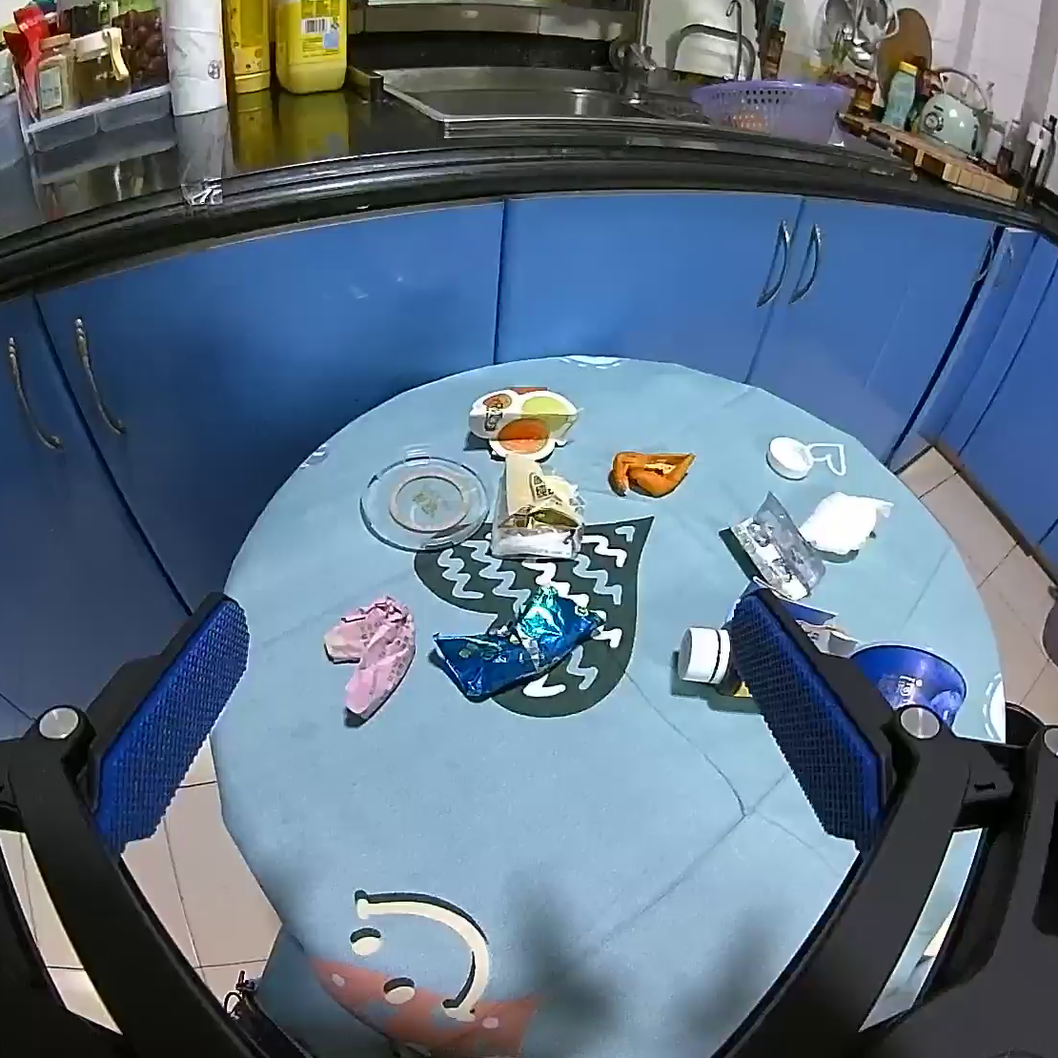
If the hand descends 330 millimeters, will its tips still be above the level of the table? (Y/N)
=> N
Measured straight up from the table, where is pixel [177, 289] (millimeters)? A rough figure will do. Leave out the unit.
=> 124
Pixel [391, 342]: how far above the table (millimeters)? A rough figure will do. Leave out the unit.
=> 37
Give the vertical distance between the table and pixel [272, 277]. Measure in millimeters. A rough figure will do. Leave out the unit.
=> 116
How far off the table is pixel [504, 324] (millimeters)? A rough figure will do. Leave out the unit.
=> 32
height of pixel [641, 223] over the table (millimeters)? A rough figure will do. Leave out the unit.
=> 121
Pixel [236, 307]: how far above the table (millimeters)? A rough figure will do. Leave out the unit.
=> 98
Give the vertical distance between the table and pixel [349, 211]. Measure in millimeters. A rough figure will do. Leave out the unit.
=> 156
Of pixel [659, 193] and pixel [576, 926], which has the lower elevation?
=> pixel [576, 926]
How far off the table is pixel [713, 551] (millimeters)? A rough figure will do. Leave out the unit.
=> 0
